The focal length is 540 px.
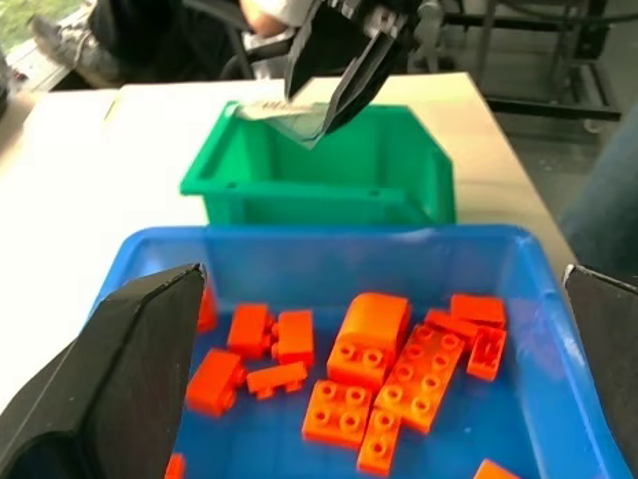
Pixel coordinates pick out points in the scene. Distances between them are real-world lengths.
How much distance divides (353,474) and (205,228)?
15.3 cm

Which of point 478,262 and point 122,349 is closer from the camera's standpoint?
point 122,349

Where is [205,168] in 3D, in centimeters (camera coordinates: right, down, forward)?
(-6.8, -4.3, 33.1)

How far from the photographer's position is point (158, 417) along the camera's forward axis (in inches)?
3.01

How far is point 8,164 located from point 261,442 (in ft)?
1.253

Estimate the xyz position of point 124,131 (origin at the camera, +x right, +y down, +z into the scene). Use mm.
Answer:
(-190, -106, 538)

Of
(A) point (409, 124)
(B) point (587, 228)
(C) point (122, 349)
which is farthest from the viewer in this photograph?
(B) point (587, 228)

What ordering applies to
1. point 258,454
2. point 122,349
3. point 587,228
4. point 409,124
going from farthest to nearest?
point 587,228
point 409,124
point 258,454
point 122,349

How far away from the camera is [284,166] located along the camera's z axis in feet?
1.373

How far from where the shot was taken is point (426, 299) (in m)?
0.318

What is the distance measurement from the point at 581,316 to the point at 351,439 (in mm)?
183

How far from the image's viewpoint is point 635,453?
73 millimetres

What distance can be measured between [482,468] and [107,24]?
1.264 meters

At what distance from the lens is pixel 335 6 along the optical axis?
298 millimetres

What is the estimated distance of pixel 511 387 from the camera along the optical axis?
276mm

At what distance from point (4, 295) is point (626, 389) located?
1.233ft

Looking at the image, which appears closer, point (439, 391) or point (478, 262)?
point (439, 391)

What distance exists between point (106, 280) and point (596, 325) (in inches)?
9.70

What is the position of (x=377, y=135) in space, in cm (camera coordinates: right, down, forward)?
(4.3, -7.5, 39.3)

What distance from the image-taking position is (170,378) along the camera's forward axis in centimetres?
8.2

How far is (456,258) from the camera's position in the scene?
0.305 meters

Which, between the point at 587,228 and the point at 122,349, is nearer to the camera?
the point at 122,349

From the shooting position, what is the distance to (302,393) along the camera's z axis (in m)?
0.280
